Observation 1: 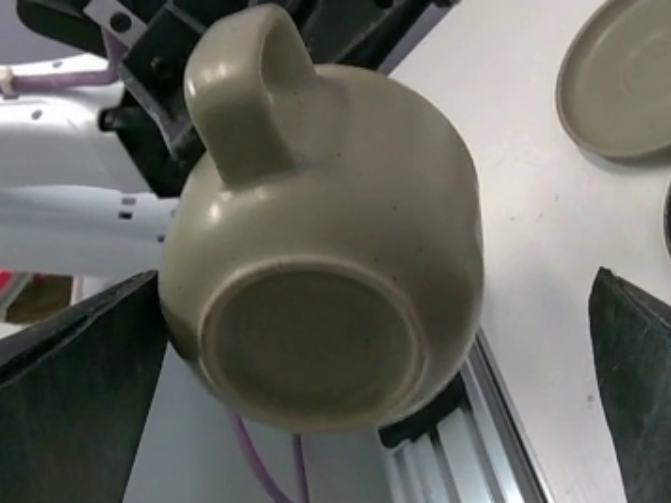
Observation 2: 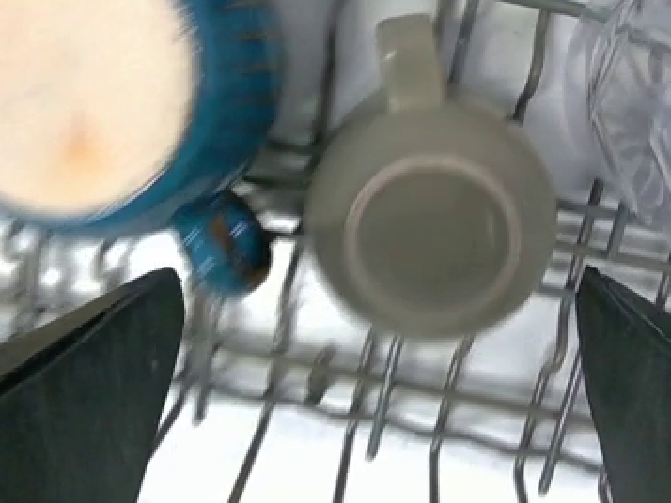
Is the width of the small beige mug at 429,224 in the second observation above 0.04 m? Yes.
